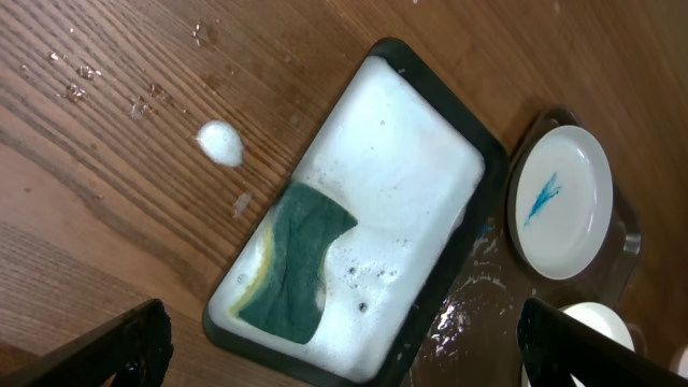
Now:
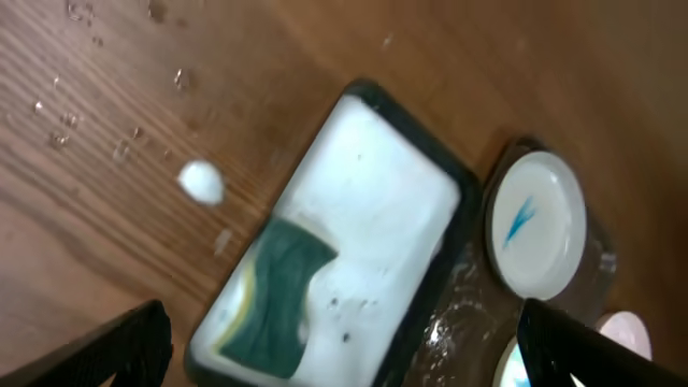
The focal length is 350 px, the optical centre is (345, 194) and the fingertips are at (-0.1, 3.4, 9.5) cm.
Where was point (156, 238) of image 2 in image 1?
[174, 198]
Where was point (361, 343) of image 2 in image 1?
[378, 313]
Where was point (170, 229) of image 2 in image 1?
[188, 190]
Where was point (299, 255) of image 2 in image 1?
[318, 222]
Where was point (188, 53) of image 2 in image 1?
[207, 5]
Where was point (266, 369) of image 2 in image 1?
[282, 334]
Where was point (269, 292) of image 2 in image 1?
[287, 258]
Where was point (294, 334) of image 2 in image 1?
[311, 301]
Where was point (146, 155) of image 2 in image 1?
[164, 113]
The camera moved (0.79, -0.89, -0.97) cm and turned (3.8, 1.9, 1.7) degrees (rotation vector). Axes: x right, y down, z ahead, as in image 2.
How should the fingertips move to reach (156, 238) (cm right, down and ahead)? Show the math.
Match in image 1: (174, 198)
Lens distortion: small
Corrected for the turn = (174, 198) rotated by (-3.8, -1.9, -1.7) degrees = (159, 227)
Shift in y = 227 - 238 = -11 px
Pixels from centre = 227 - 194 = 33 px
Depth = (focal length * move down - pixels from centre * move ahead) / shift = (350 * (-0.89) - 33 * (-0.97)) / (-11) = (-311.5 - (-32.01)) / (-11) = -279.49 / (-11) = 25.4 cm
Right of the camera = (x - centre x) * depth / focal length = (156 - 345) * 25.4 / 350 = -13.7 cm
Down from the camera = (y - centre y) * depth / focal length = (238 - 194) * 25.4 / 350 = 3.2 cm
Offset = (right, down, depth) - fingertips = (-13.7, 3.2, 25.4) - (-0.1, 3.4, 9.5) = (-13.6, -0.2, 15.9) cm
Between the fingers? no
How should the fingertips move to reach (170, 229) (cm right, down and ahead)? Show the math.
Match in image 1: (188, 190)
Lens distortion: small
Corrected for the turn = (188, 190) rotated by (-3.8, -1.9, -1.7) degrees = (174, 218)
Shift in y = 218 - 229 = -11 px
Pixels from centre = 218 - 194 = 24 px
Depth = (focal length * move down - pixels from centre * move ahead) / shift = (350 * (-0.89) - 24 * (-0.97)) / (-11) = (-311.5 - (-23.28)) / (-11) = -288.22 / (-11) = 26.2 cm
Right of the camera ~ -13.2 cm
Down from the camera ~ 2.7 cm
Offset = (right, down, depth) - fingertips = (-13.2, 2.7, 26.2) - (-0.1, 3.4, 9.5) = (-13.1, -0.7, 16.7) cm
Between the fingers? no
